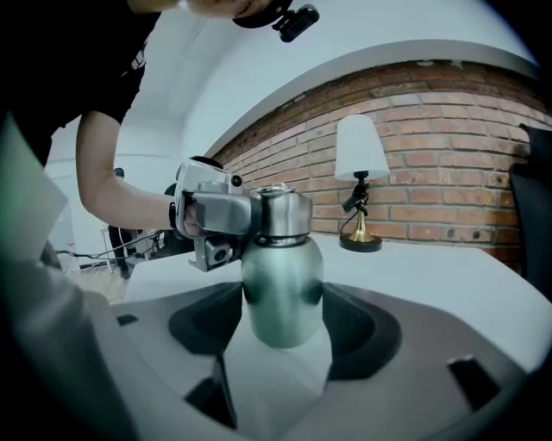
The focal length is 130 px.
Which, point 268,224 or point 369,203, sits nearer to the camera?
point 268,224

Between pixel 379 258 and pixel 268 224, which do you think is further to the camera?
pixel 379 258

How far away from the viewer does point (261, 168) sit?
30.56 inches

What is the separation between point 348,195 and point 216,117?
3.970 ft

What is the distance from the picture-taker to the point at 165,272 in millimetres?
252

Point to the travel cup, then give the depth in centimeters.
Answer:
(283, 294), 7.3 centimeters

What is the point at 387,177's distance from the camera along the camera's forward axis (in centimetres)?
36.0

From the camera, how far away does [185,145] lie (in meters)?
1.538

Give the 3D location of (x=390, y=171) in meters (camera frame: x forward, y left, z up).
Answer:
(0.352, -0.379, 0.162)

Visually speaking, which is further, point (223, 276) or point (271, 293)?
point (223, 276)

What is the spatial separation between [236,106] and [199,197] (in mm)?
961

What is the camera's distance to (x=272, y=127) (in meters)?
0.681

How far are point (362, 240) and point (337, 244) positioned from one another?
8.8cm

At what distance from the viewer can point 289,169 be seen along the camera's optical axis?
0.636m

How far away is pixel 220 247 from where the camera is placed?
159mm

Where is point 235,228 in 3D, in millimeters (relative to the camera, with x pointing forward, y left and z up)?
(81, 28, -6)

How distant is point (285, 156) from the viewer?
643mm

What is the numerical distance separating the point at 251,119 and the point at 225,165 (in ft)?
1.798
